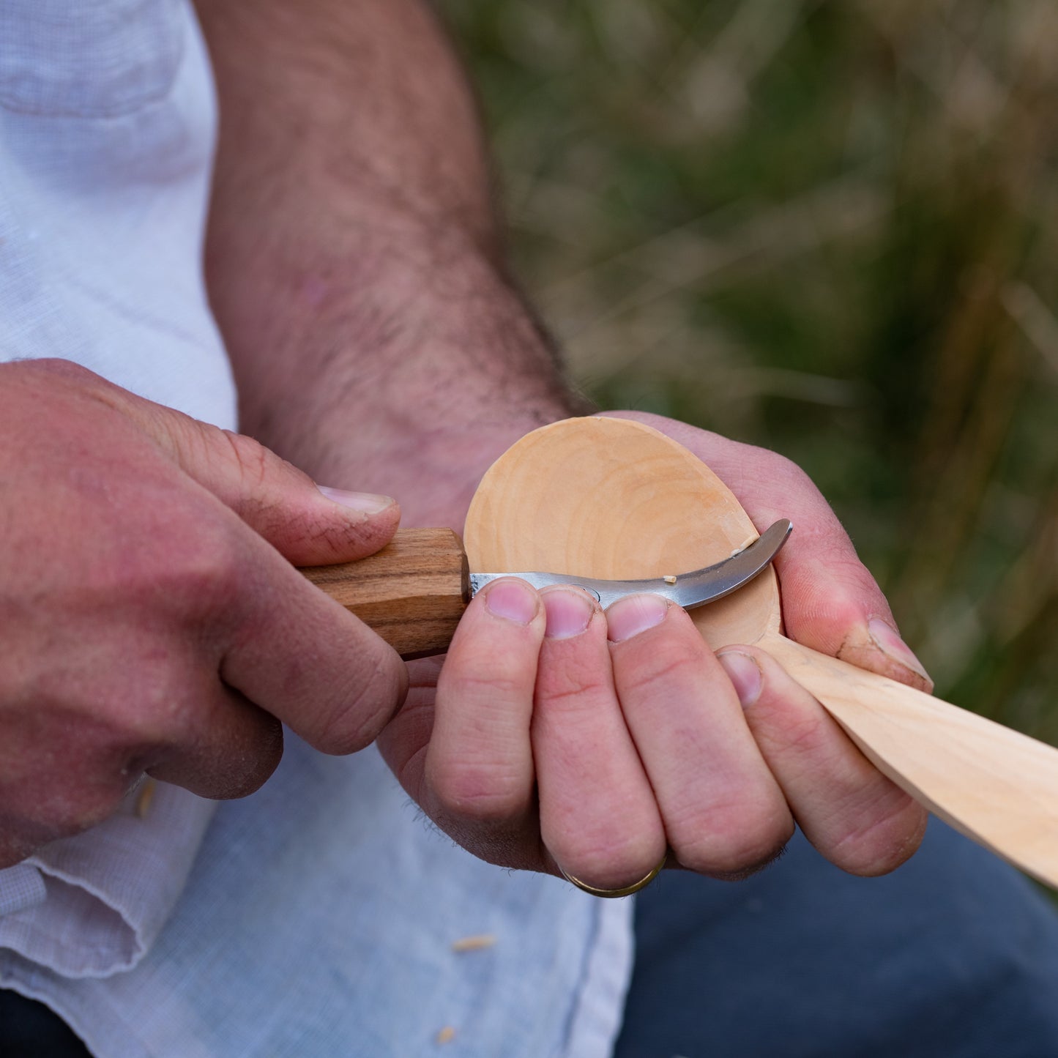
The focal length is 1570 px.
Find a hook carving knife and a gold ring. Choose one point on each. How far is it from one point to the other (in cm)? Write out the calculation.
Hook carving knife: at (446, 586), depth: about 29.7 cm
Gold ring: at (616, 891), depth: about 29.7 cm
Difference in the image plane: about 6.6 cm
Depth difference = 29.7 - 29.7 = 0.0 cm
Distance = sqrt(difference in the image plane^2 + depth difference^2) = sqrt(6.6^2 + 0.0^2) = 6.6 cm
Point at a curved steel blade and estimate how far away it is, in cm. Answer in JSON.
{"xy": [676, 585], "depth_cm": 31.4}
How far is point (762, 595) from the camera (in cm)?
31.9
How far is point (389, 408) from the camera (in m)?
0.403
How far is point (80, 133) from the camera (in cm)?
32.7
